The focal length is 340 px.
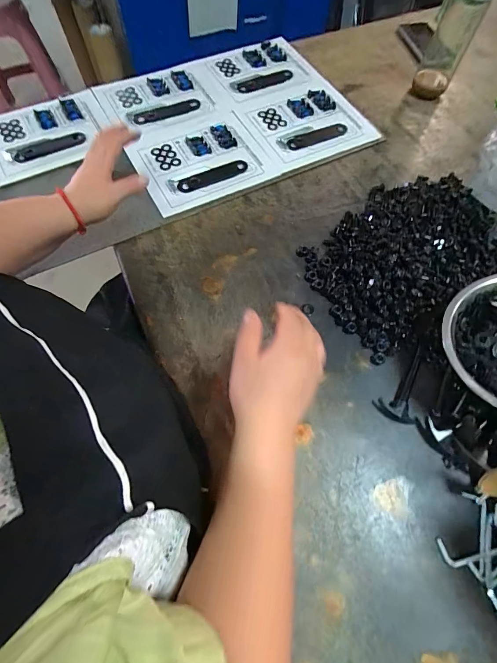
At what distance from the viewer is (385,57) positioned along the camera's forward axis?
776 millimetres

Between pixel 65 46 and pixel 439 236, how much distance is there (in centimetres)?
195.3

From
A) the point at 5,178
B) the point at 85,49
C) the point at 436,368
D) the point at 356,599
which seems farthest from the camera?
the point at 85,49

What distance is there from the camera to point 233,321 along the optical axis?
0.492 metres

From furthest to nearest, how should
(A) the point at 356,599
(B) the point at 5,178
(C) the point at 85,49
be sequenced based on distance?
(C) the point at 85,49
(B) the point at 5,178
(A) the point at 356,599

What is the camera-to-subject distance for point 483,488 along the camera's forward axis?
370 mm

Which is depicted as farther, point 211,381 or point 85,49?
point 85,49

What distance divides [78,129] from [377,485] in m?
0.768

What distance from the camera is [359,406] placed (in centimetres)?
44.3

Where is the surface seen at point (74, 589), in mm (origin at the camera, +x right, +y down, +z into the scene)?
(-74, 109, 145)

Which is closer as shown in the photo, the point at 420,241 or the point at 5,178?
the point at 420,241

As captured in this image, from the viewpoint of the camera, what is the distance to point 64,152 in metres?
0.608

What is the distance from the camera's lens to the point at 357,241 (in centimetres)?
52.9

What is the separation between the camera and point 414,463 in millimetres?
417

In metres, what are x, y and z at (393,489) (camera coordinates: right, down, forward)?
(0.171, 0.186, 0.402)

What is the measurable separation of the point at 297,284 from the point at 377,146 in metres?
0.353

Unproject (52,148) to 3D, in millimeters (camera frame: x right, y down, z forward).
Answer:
(-354, -330, 616)

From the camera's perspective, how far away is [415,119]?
2.278 ft

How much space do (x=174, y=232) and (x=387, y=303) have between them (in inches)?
13.68

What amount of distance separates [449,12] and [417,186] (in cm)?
33.2

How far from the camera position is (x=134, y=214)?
54.9 cm

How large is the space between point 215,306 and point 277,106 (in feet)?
1.502

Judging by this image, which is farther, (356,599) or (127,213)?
(127,213)
